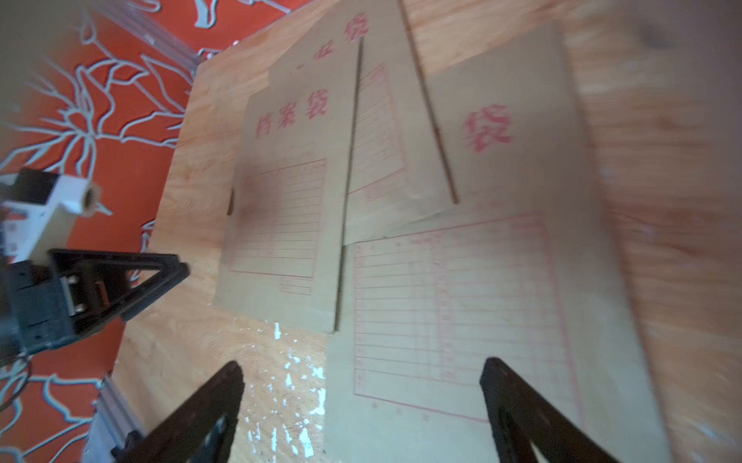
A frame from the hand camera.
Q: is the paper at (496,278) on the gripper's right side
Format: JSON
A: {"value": true}
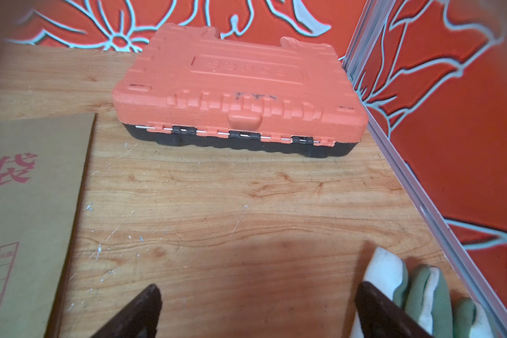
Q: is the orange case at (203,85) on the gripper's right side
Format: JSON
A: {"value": false}
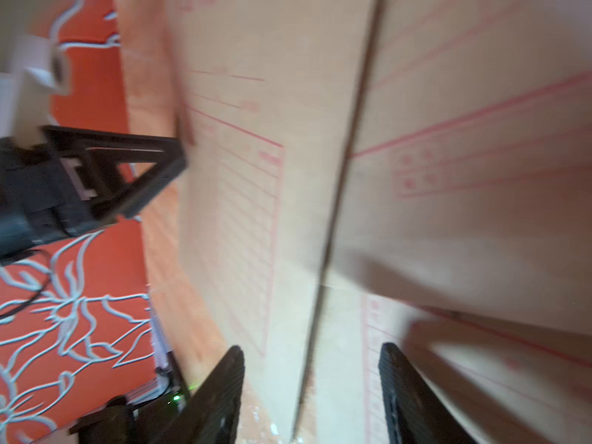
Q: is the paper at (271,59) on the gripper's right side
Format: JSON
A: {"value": false}
